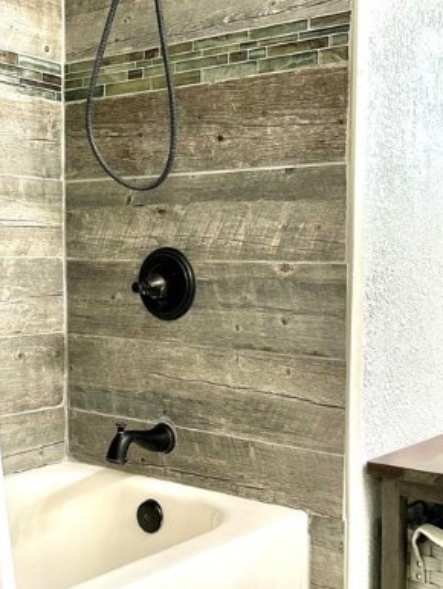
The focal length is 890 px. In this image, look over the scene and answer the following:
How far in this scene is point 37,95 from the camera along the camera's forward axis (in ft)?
7.36

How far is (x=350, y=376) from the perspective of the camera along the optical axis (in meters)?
1.88

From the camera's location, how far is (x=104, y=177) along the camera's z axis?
225 cm

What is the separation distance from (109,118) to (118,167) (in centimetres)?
13

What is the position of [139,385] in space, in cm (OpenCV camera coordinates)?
(-20, 23, 220)

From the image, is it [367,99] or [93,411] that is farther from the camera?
[93,411]

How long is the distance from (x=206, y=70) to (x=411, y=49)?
469mm

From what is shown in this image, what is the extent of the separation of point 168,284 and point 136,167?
31cm

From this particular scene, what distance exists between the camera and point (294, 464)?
1953mm

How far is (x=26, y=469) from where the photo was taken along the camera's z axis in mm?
2223

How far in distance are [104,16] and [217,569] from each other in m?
1.37

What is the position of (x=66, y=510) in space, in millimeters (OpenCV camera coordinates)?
(-377, 526, 2128)

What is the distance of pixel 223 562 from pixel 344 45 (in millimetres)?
1072

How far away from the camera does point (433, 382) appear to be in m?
2.26

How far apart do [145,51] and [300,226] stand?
0.61m

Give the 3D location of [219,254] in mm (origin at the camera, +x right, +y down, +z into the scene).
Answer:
(-6, -93, 2047)

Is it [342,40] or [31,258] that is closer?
[342,40]

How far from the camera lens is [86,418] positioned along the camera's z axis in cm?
231

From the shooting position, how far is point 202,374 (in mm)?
2084

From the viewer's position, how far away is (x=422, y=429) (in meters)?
2.21
